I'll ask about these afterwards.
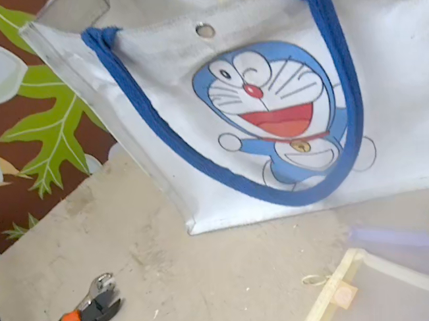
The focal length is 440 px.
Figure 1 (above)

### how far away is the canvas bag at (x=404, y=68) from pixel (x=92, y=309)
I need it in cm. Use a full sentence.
The 3D distance between pixel (x=92, y=309) and the canvas bag at (x=404, y=68) comes to 39.0 centimeters.

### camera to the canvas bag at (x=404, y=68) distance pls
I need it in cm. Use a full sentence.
As far as I can tell, the canvas bag at (x=404, y=68) is 32.7 centimeters from the camera.

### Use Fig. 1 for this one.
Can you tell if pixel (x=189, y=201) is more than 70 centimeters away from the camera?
no

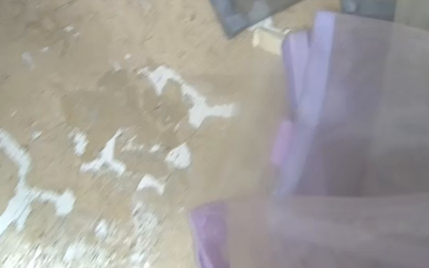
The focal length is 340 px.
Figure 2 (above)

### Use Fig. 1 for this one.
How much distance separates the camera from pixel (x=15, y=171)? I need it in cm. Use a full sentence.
Relative to the camera, pixel (x=15, y=171) sits at a depth of 71.6 centimeters.

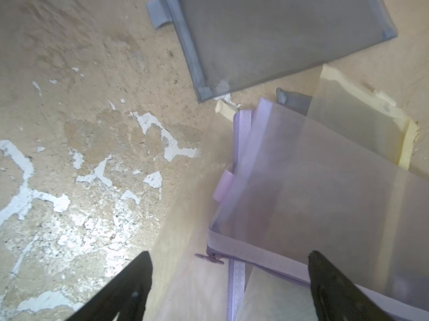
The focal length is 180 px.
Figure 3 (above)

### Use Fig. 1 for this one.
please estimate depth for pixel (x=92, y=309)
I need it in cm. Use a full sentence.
As far as I can tell, pixel (x=92, y=309) is 50.6 centimeters from the camera.

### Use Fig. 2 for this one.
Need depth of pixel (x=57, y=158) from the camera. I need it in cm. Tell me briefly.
Pixel (x=57, y=158) lies at roughly 21.1 centimeters from the camera.

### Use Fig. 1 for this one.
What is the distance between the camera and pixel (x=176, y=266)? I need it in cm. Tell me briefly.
The depth of pixel (x=176, y=266) is 50.1 centimeters.

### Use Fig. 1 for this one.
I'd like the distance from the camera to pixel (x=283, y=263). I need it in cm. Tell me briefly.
Pixel (x=283, y=263) is at a depth of 42.7 centimeters.

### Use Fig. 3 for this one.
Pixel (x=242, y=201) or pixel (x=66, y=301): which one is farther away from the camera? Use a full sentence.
Out of pixel (x=242, y=201) and pixel (x=66, y=301), the one further from the camera is pixel (x=66, y=301).

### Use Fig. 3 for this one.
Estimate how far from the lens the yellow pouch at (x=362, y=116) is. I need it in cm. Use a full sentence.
The z-distance from the camera to the yellow pouch at (x=362, y=116) is 15.4 centimeters.

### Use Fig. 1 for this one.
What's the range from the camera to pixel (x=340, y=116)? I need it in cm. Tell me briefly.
Pixel (x=340, y=116) sits 36.5 centimeters from the camera.

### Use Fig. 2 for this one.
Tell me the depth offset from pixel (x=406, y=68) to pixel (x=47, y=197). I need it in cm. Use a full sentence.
The difference in camera distance, pixel (x=47, y=197) minus pixel (x=406, y=68), is 3.4 centimeters.

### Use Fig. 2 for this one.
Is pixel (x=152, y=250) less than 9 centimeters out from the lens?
no

